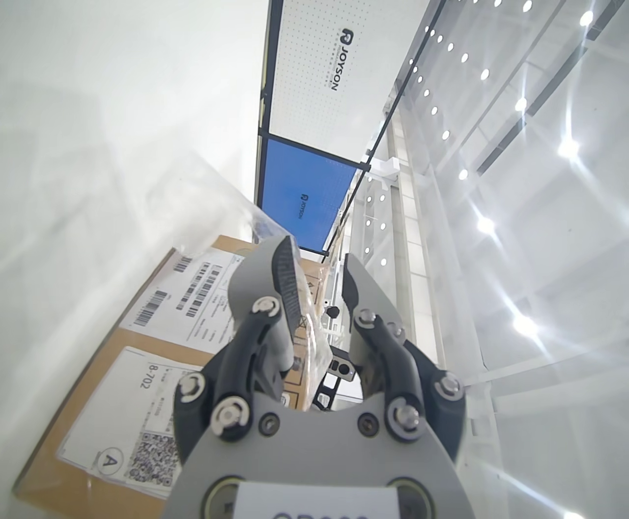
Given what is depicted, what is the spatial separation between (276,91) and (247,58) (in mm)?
2103

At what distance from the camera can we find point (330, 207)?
2.79m

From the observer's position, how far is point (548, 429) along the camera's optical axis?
10.450 feet

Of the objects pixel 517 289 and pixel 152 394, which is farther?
pixel 517 289

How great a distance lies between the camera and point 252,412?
0.06 meters

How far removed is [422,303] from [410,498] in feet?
20.10

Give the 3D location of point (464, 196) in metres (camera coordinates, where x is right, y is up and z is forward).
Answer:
(3.274, 1.450, 5.331)

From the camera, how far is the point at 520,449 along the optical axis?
347.4 cm

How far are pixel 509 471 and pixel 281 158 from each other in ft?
19.44

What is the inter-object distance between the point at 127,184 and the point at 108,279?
0.222ft

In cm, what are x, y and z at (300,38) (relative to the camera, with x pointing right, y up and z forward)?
(-16.1, 163.5, 165.8)

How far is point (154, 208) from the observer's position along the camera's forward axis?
18.6 centimetres

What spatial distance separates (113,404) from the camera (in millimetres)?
145

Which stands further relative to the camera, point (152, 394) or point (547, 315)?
point (547, 315)

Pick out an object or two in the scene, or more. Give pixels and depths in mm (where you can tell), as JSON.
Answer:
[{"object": "clear plastic bag", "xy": [215, 206]}, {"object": "labelled box wall", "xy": [146, 354], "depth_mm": 168}]

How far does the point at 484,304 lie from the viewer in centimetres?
459.4

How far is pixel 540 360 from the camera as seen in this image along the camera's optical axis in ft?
11.60

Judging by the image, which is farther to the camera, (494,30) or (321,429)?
(494,30)
